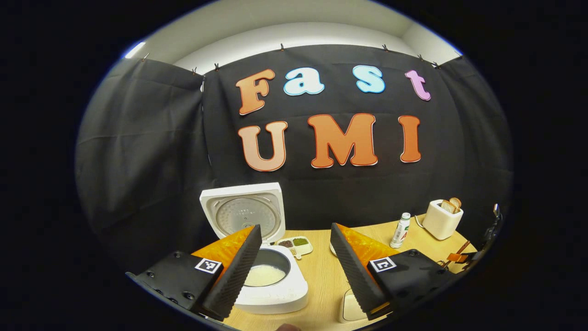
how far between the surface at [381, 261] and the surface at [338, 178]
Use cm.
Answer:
75.2 cm
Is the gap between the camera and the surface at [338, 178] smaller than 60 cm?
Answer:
nope
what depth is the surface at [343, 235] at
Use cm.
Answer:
11.5 cm.
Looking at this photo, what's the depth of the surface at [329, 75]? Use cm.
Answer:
Close to 70.7 cm.
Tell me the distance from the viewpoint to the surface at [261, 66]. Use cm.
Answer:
Maybe 80.2 cm.
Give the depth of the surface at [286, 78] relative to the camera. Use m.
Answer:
The depth is 0.776 m.
